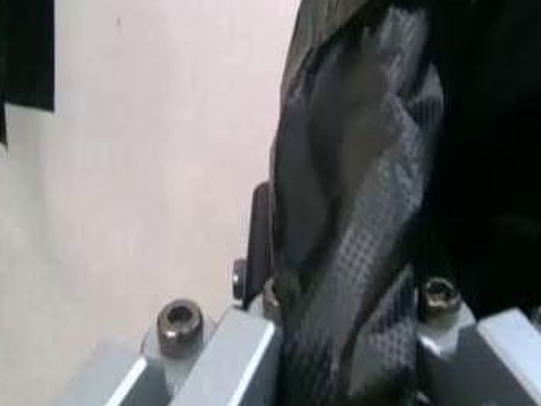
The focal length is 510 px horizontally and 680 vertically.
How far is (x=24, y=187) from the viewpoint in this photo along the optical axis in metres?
0.46

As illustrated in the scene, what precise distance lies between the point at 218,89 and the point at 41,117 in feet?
0.68

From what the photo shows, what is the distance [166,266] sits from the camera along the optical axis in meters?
0.61

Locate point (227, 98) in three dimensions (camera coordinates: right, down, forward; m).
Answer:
(-0.050, -0.094, 0.615)

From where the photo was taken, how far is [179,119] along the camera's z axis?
56.9cm

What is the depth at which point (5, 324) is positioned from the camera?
0.48 m

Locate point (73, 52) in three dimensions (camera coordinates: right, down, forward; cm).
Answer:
(-17.9, -10.2, 46.5)

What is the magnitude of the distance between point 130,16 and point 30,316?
23.5cm

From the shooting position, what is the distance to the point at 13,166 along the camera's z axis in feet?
1.49

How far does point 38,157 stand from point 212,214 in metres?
0.23

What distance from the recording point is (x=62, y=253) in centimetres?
50.5

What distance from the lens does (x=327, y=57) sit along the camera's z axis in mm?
111

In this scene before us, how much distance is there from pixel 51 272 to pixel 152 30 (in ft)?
0.67

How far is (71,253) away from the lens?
512mm

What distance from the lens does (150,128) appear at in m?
0.55

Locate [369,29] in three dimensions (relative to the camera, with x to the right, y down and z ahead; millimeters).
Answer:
(22, -28, 108)
